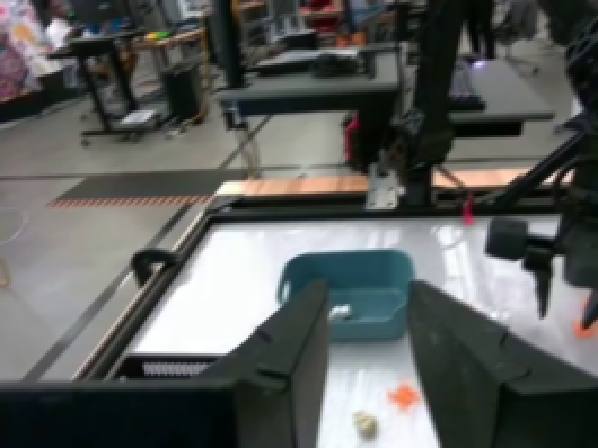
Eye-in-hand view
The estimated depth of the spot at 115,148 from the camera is 13.3 ft.
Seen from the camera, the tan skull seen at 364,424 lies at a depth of 1.2 ft.
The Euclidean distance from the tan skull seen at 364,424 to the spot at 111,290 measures 6.6 ft.
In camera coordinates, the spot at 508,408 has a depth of 0.2 ft.
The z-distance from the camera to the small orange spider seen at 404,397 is 1.2 ft.
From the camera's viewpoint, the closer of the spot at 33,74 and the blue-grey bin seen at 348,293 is the blue-grey bin seen at 348,293.
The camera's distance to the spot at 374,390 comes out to 1.3 ft.
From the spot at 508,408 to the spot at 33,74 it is 21.6 ft.
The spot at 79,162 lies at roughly 12.6 ft from the camera.
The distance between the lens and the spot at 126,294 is 6.7 ft.
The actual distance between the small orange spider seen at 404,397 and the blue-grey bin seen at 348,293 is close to 0.5 ft.
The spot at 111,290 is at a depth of 6.8 ft.
